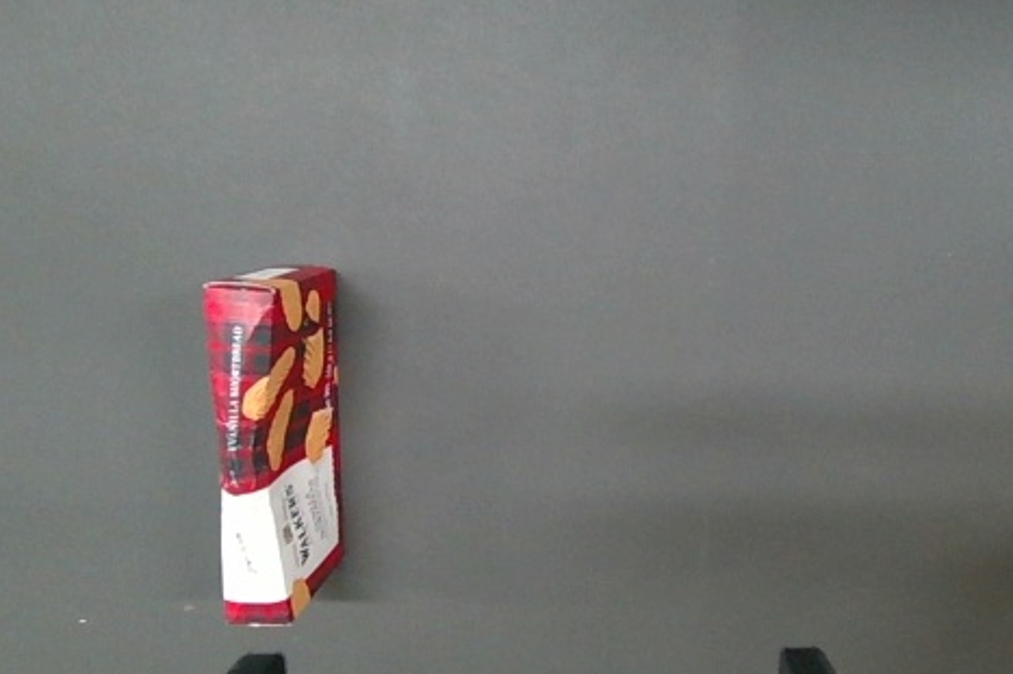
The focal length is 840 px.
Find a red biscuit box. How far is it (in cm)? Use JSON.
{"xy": [272, 354], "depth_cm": 45.4}
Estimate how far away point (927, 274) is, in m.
0.541
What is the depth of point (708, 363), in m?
0.552
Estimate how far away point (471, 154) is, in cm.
51.8
